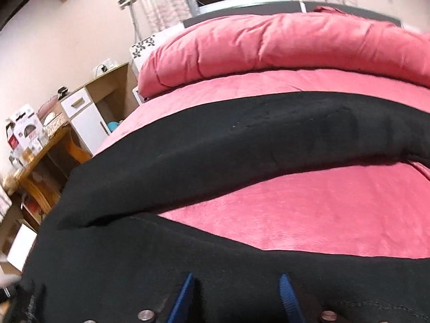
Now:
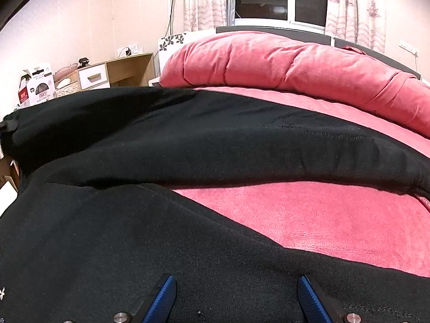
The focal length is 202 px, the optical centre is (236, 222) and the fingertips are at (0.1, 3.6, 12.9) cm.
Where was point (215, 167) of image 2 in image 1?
[190, 185]
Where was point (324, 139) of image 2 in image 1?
[292, 130]
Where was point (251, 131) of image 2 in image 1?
[215, 142]
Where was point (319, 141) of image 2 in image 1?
[287, 134]
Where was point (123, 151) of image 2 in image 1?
[111, 188]
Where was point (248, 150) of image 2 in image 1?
[216, 161]
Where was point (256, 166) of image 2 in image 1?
[228, 175]
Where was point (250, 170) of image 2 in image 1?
[224, 180]
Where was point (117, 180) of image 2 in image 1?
[113, 215]
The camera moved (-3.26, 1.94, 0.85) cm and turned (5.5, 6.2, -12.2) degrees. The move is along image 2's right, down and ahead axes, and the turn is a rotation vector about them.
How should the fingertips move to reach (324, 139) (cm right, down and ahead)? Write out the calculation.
Match in image 1: (292, 130)
Lens distortion: too large to triangulate
Estimated depth ≈ 16.0 cm
Right of the camera ≈ 8.1 cm
Down from the camera ≈ -7.6 cm
From the fingertips = (right, down, depth) - fingertips = (8.1, -7.6, 16.0) - (0.1, 3.6, 12.9) = (8.0, -11.2, 3.1) cm
Between the fingers? no
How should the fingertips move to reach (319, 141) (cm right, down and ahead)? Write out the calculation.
Match in image 1: (287, 134)
Lens distortion: too large to triangulate
Estimated depth ≈ 16.0 cm
Right of the camera ≈ 7.5 cm
Down from the camera ≈ -7.3 cm
From the fingertips = (right, down, depth) - fingertips = (7.5, -7.3, 16.0) - (0.1, 3.6, 12.9) = (7.4, -10.9, 3.1) cm
Between the fingers? no
